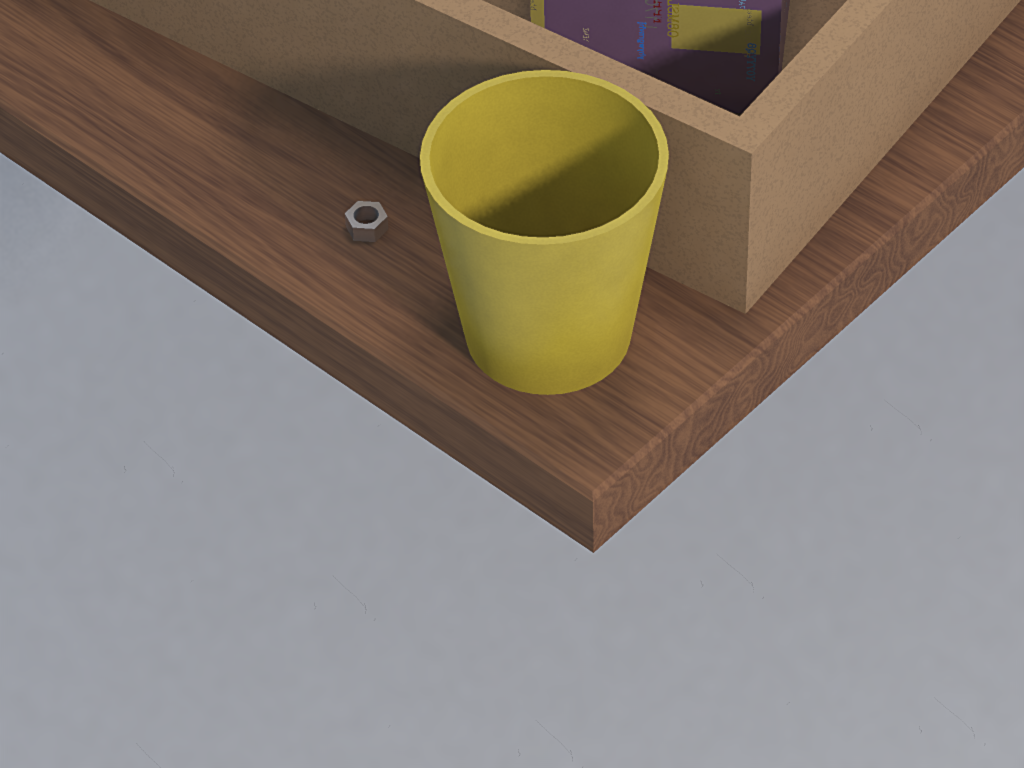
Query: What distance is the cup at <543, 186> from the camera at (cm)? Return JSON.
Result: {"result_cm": 114.3}
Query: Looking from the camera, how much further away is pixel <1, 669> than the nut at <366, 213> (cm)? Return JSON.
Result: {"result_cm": 77.5}
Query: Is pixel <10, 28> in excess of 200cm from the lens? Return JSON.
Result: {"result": false}
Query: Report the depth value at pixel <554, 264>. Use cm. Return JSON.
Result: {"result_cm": 107.3}
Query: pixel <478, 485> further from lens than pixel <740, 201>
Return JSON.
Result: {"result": true}
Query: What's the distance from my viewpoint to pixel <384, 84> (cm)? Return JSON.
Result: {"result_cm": 119.4}
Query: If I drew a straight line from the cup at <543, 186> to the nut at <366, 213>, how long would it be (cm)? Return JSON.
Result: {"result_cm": 7.6}
